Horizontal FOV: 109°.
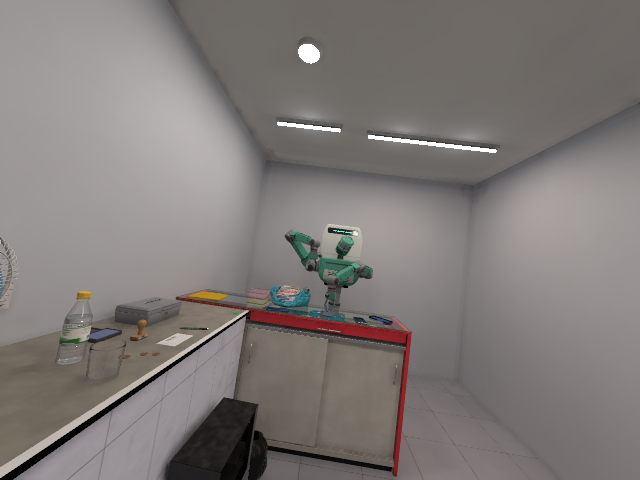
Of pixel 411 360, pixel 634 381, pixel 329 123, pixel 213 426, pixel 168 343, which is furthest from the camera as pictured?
pixel 411 360

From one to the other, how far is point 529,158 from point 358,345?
8.119 ft

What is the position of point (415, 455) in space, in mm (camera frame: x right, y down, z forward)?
(697, 1574, 1661)

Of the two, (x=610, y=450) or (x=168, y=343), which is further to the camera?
(x=610, y=450)

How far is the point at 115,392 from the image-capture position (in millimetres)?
608

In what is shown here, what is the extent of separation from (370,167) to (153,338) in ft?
9.243

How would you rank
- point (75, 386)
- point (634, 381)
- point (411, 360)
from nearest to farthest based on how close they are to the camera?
point (75, 386)
point (634, 381)
point (411, 360)

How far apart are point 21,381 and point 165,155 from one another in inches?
46.24

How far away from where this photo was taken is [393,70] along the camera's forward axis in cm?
148.0

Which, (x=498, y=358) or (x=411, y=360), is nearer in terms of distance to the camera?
(x=498, y=358)

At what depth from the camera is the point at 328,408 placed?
1545mm

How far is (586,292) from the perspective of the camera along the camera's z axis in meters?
1.615

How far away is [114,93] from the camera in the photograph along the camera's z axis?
102.0 cm

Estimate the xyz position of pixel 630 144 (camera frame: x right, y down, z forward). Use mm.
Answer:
(2022, -622, 1481)

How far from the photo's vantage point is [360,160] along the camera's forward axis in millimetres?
2839

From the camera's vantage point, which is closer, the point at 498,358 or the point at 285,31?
the point at 285,31

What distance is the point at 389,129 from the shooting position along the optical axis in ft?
6.951

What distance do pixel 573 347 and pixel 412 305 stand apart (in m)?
1.492

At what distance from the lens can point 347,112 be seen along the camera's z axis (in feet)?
6.429

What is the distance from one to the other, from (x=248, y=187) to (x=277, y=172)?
647 mm

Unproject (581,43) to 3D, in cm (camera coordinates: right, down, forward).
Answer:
(134.2, -100.9, 116.7)

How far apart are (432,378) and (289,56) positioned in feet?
12.093

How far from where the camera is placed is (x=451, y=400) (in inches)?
96.91
